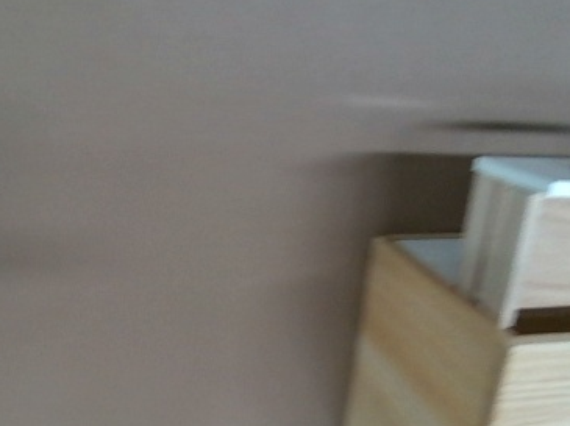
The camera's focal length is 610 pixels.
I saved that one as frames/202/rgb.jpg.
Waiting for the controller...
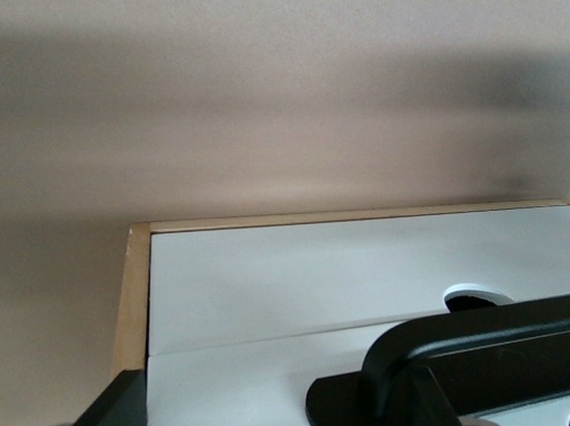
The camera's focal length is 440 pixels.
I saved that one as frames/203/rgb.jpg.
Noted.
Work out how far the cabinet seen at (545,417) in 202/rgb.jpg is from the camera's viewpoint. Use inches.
17.1

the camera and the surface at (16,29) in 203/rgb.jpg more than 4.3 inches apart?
yes

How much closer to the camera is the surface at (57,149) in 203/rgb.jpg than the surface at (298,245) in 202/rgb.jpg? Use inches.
12.4

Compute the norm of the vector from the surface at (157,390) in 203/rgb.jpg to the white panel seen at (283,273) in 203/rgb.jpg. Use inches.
3.6

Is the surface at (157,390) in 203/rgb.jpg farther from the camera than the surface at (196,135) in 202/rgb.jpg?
no

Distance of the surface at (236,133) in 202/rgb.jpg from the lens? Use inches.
19.9

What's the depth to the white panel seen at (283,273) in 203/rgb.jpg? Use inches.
9.4

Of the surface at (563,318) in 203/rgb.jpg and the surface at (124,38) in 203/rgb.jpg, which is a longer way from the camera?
surface at (124,38) in 203/rgb.jpg

